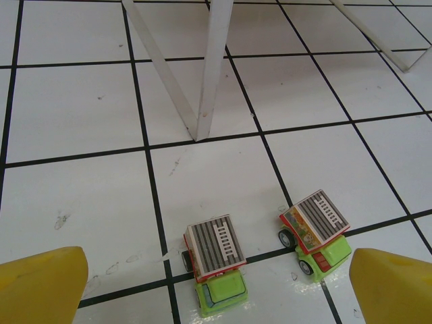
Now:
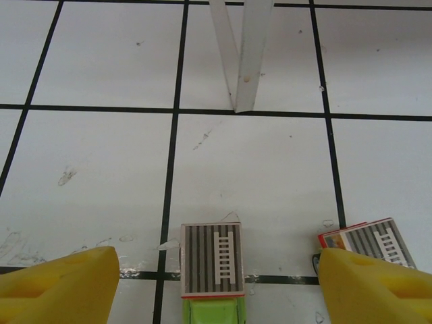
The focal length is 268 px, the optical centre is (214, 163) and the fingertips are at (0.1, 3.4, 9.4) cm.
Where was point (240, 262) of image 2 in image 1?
[237, 241]
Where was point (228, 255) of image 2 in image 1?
[227, 239]
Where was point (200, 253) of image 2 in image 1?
[207, 242]
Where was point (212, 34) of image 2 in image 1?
[161, 84]
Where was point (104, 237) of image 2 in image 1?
[111, 263]
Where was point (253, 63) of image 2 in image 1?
[209, 103]
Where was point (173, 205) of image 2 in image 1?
[164, 222]
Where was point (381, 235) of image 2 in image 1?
[318, 201]
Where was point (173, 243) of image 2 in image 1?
[173, 252]
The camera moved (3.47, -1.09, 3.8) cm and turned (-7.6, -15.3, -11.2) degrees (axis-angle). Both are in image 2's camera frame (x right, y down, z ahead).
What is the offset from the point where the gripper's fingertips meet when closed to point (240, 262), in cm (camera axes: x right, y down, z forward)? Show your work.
Same point in image 1: (237, 241)
Lens distortion: small
Without the rotation = (237, 241) rotated by (7.6, 15.3, 11.2) degrees = (297, 217)
Shift in x = 297 - 240 = 57 px
Pixels from centre = 297 - 214 = 83 px
Depth = (focal length · move right - pixels from centre · move ahead) / shift = (268 · 3.47 - 83 · 3.8) / 57 = (929.96 - 315.4) / 57 = 614.56 / 57 = 10.8 cm
Right of the camera = (x - centre x) · depth / focal length = (240 - 214) · 10.8 / 268 = 1.0 cm
Down from the camera = (y - centre y) · depth / focal length = (262 - 163) · 10.8 / 268 = 4.0 cm
From the fingertips = (right, down, depth) - fingertips = (1.0, 4.0, 10.8) - (0.1, 3.4, 9.4) = (0.9, 0.6, 1.4) cm
Between the fingers? maybe
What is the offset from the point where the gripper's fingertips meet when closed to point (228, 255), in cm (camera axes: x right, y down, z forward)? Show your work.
Same point in image 1: (227, 239)
Lens distortion: small
Without the rotation = (227, 239) rotated by (7.6, 15.3, 11.2) degrees = (287, 212)
Shift in x = 287 - 228 = 59 px
Pixels from centre = 287 - 214 = 73 px
Depth = (focal length · move right - pixels from centre · move ahead) / shift = (268 · 3.47 - 73 · 3.8) / 59 = (929.96 - 277.4) / 59 = 652.56 / 59 = 11.1 cm
Right of the camera = (x - centre x) · depth / focal length = (228 - 214) · 11.1 / 268 = 0.6 cm
Down from the camera = (y - centre y) · depth / focal length = (255 - 163) · 11.1 / 268 = 3.8 cm
From the fingertips = (right, down, depth) - fingertips = (0.6, 3.8, 11.1) - (0.1, 3.4, 9.4) = (0.5, 0.4, 1.7) cm
Between the fingers? maybe
